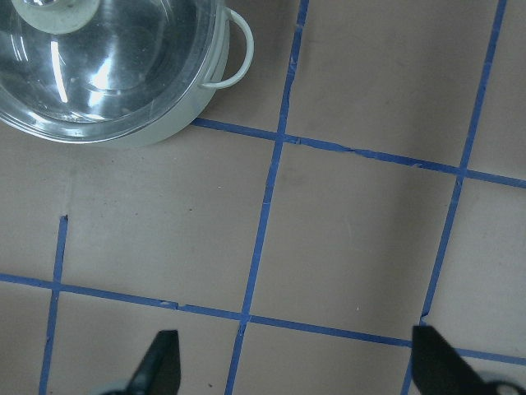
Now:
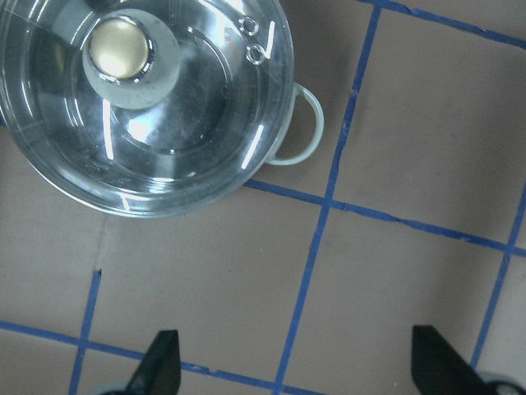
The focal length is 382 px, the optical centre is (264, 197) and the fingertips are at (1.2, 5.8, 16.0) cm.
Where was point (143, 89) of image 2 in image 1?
[67, 13]
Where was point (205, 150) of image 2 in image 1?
[152, 87]
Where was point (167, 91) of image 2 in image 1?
[90, 14]
